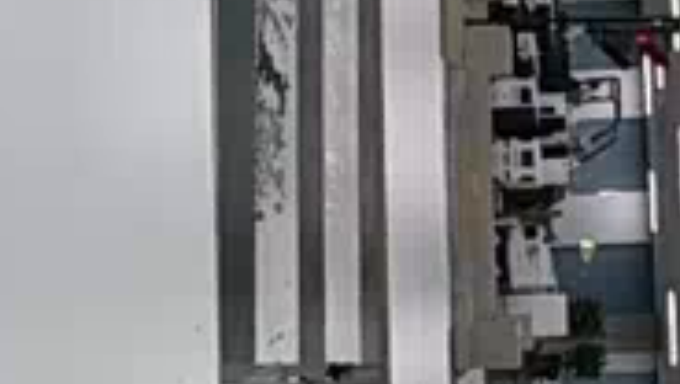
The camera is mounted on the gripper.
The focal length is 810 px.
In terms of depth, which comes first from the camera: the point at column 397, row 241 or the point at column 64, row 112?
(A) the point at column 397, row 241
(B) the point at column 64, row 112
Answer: B
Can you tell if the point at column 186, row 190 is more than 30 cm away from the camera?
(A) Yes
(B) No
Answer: A
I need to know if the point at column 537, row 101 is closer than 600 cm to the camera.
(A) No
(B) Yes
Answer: A
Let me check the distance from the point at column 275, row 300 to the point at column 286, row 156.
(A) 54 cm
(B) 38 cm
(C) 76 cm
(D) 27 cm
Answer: A
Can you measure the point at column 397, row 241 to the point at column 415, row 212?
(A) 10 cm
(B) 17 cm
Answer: B
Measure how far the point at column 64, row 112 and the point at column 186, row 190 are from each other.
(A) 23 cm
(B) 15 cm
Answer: B
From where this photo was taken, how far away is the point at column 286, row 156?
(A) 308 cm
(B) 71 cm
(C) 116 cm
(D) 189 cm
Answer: A
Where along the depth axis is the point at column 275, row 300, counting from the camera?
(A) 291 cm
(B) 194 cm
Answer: A
